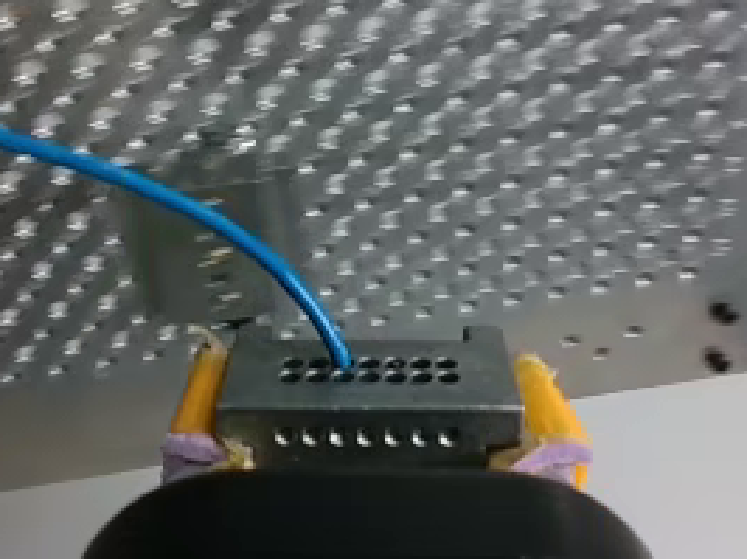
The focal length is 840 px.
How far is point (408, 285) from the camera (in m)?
0.359
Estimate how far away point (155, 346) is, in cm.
36.2
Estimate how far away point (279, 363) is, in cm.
12.1
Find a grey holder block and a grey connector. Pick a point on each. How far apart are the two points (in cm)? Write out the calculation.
Grey holder block: pixel (197, 254), depth ≈ 20.4 cm
Grey connector: pixel (366, 389), depth ≈ 11.4 cm
Offset in the image plane ≈ 4.4 cm
Depth offset = 20.4 − 11.4 = 9.0 cm
Straight-line distance = √(offset in the image plane² + depth offset²) = √(4.4² + 9.0²) = 10.0 cm
